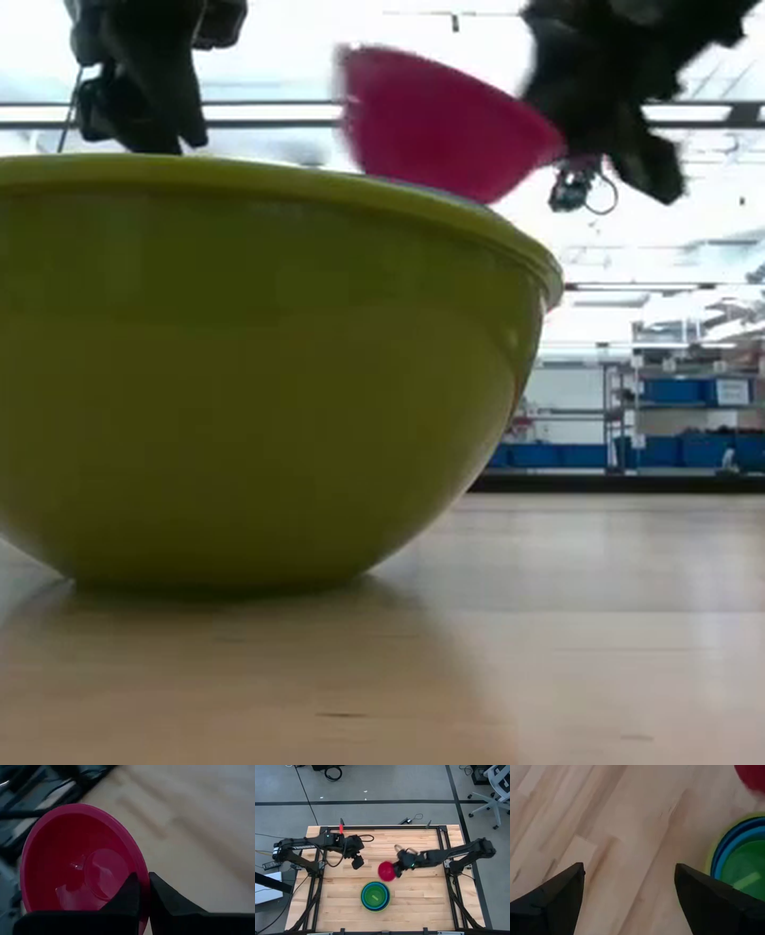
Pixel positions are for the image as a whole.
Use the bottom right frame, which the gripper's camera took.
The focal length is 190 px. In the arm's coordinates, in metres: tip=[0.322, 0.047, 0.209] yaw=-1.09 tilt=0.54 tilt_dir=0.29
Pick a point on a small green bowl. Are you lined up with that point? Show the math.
Small green bowl: pixel (758, 871)
Spot straight below the gripper: (608, 875)
Offset right in the picture ≈ 0.211 m
Offset up in the picture ≈ 0.005 m
Picture right, in the arm's axes = (cos(yaw), sin(yaw)) = (cos(-1.09), sin(-1.09)) = (0.462, -0.887)
Picture up, in the arm's axes = (-sin(yaw), cos(yaw)) = (0.887, 0.462)
Move = offset right × picture right + offset up × picture up = 0.211 × (0.462, -0.887) + 0.005 × (0.887, 0.462) = (0.102, -0.185) m
Target = tip + move = (0.322, 0.047) + (0.102, -0.185) = (0.424, -0.138) m
Length of the move = √(0.102² + (-0.185)²) = 0.211 m
Lined up (within 0.02 m)? 0.211 ≥ 0.02, so no
